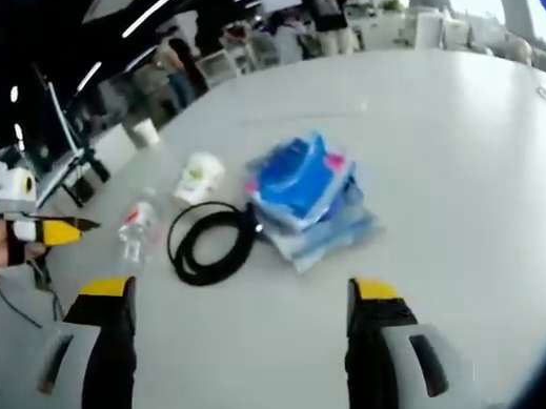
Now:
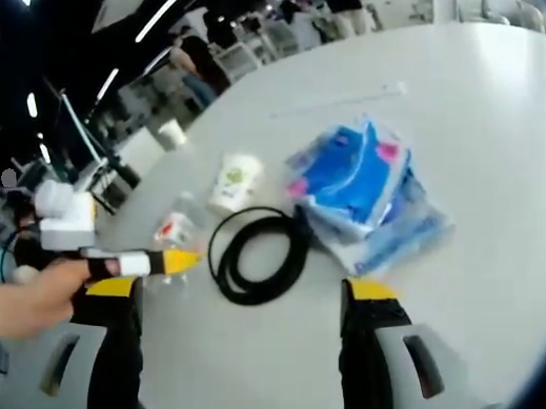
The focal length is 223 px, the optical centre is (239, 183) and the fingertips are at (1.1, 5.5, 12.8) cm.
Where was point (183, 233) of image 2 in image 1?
[148, 219]
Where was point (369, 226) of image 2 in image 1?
[306, 221]
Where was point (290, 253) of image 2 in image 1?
[238, 243]
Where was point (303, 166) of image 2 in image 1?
[258, 169]
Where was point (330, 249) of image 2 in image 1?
[272, 240]
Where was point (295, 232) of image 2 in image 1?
[244, 225]
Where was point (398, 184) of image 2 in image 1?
[339, 189]
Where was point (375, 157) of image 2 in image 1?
[320, 164]
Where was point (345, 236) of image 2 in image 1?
[285, 229]
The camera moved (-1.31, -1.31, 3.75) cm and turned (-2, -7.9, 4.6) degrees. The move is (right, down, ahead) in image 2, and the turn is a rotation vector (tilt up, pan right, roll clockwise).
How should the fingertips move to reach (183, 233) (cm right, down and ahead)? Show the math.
Same point in image 1: (148, 219)
Lens distortion: too large to triangulate
Depth by eye ~ 29.4 cm
Right of the camera ~ -7.7 cm
Down from the camera ~ 6.8 cm
Offset = (right, down, depth) - fingertips = (-7.7, 6.8, 29.4) - (1.1, 5.5, 12.8) = (-8.8, 1.3, 16.6) cm
Would closing now pinch that exact spot? no
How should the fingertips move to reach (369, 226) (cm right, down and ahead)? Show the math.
Same point in image 1: (306, 221)
Lens distortion: too large to triangulate
Depth by eye ~ 17.0 cm
Right of the camera ~ 11.5 cm
Down from the camera ~ 3.8 cm
Offset = (right, down, depth) - fingertips = (11.5, 3.8, 17.0) - (1.1, 5.5, 12.8) = (10.4, -1.7, 4.2) cm
Would closing now pinch that exact spot? no
